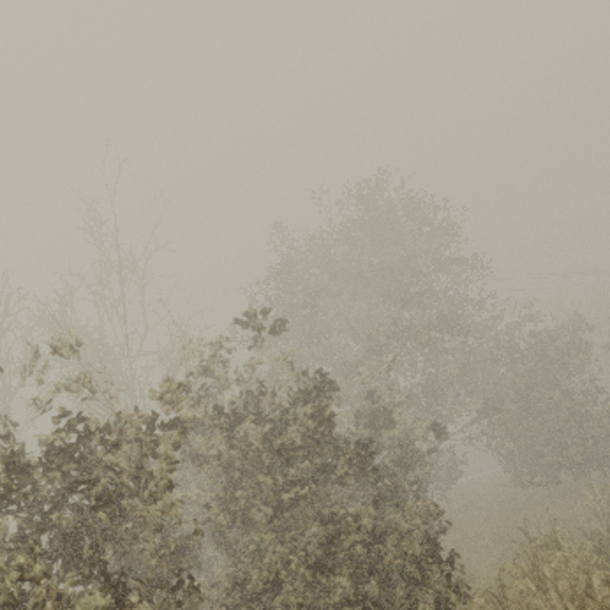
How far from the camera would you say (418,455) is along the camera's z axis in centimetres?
1397

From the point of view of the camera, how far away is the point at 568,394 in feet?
76.1

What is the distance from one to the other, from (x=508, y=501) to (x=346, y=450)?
17.6 metres

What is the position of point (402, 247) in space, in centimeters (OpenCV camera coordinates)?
(359, -217, 2329)

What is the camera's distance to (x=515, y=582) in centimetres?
918

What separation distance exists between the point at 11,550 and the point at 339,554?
5.44m

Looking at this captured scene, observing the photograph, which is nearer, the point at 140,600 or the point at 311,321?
the point at 140,600

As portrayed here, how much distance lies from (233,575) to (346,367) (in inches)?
442

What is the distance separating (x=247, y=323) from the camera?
8993 millimetres

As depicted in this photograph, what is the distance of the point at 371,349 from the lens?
1955 cm

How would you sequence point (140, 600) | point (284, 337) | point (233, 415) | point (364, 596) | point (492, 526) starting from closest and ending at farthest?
point (140, 600)
point (233, 415)
point (364, 596)
point (492, 526)
point (284, 337)

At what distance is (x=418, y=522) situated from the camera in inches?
376

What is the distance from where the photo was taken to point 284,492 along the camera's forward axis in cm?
907

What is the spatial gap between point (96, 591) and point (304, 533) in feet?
14.5

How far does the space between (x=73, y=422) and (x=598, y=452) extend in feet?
69.1

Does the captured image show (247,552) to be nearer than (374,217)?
Yes

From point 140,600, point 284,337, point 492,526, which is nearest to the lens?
point 140,600

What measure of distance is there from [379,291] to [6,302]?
14.9 metres

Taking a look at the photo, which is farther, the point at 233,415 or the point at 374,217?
the point at 374,217

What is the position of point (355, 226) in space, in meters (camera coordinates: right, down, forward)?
(1.67, -2.87, 21.92)

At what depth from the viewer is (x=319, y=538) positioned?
28.5ft

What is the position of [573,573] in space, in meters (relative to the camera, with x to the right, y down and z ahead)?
(3.96, 4.13, 9.41)
